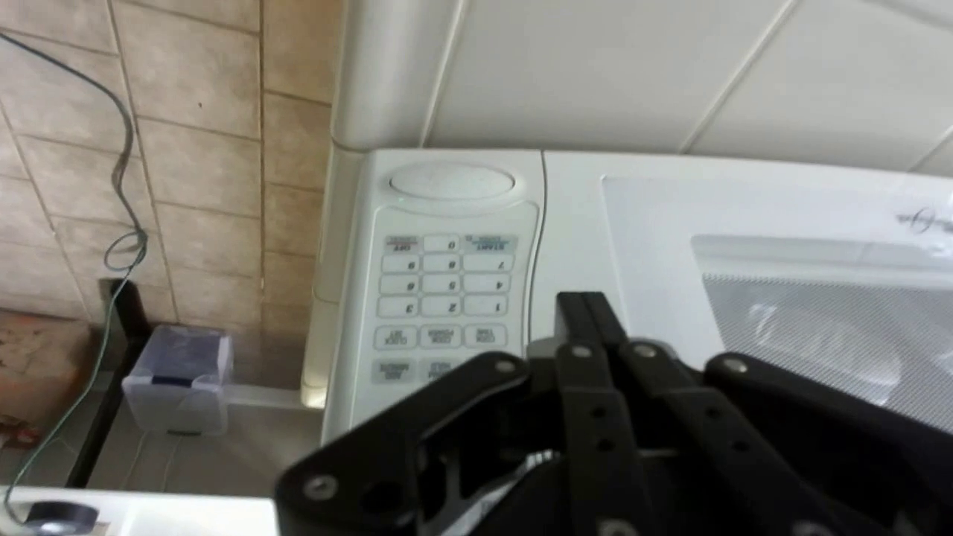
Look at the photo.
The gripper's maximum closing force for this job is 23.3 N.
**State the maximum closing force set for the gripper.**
The maximum closing force is 23.3 N.

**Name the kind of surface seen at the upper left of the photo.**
Beige tiles

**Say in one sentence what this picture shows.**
A black gripper is in front of a white microwave that appears upside down, with tiled surfaces and a few items around it.

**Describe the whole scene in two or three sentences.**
A white microwave with a keypad and a mesh window in its door appears upside down, next to white tiles. A black mechanical gripper reaches in from the bottom of the view. On the left are beige tiles, a thin greenish cable and a clear plastic container.

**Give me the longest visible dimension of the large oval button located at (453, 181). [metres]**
~0.065 meters

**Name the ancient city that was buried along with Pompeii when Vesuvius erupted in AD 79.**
Herculaneum

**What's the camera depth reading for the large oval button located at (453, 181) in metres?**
~0.282 meters

